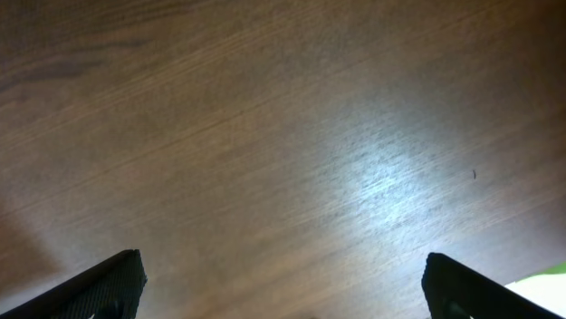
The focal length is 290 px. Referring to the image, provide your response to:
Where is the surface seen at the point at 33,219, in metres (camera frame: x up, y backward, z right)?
(-0.051, -0.244, -0.211)

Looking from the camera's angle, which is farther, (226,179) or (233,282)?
(233,282)

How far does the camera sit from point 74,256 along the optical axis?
25.9 cm

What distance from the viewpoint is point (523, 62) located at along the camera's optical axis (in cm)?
24.9

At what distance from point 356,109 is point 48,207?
0.888 feet

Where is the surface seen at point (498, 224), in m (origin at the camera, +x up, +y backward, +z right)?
(-0.067, -0.303, 0.223)

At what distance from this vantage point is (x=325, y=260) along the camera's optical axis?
292 millimetres

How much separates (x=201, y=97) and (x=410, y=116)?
0.576ft

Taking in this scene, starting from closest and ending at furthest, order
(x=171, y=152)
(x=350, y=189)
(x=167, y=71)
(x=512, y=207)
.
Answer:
(x=167, y=71), (x=171, y=152), (x=350, y=189), (x=512, y=207)

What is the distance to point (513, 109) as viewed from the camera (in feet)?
0.860

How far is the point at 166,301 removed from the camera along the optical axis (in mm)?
287

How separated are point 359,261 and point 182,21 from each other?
0.267 metres

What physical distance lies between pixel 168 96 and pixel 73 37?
2.91 inches

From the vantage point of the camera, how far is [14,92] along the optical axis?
212 mm

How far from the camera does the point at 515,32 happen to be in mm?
239

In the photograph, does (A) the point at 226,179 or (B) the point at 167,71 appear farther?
(A) the point at 226,179

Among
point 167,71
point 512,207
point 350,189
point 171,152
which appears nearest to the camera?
point 167,71

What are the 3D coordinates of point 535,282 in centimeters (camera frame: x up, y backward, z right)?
(-14.1, -33.6, 29.0)

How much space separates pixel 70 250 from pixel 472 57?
0.384 metres

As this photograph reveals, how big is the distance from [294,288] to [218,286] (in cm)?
7.6

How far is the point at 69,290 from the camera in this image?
0.066m

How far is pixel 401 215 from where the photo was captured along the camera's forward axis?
28.5 cm

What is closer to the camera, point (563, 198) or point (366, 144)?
point (366, 144)
